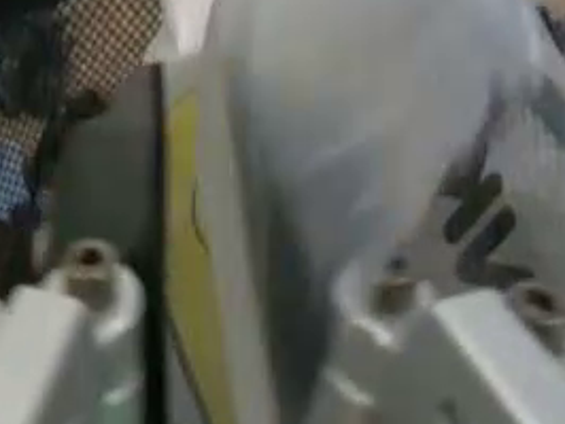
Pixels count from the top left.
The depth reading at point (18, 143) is 455 millimeters.
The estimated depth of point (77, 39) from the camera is 499 millimeters.
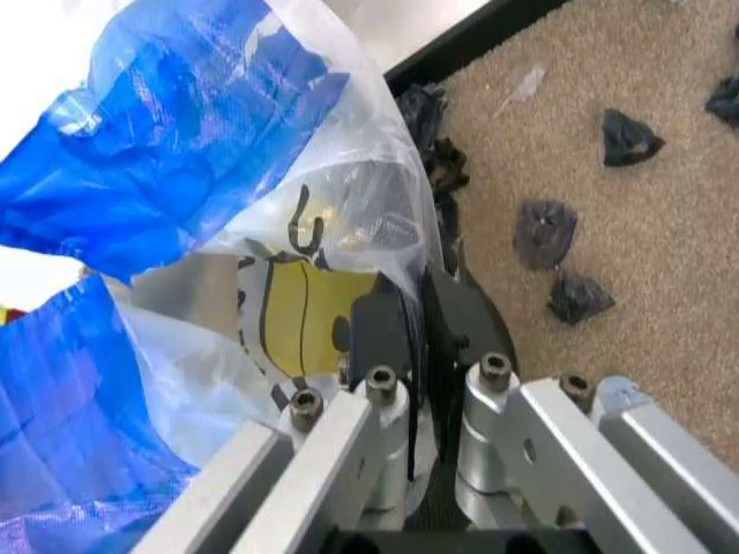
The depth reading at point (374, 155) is 121 millimeters.
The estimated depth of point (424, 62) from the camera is 469 millimeters.
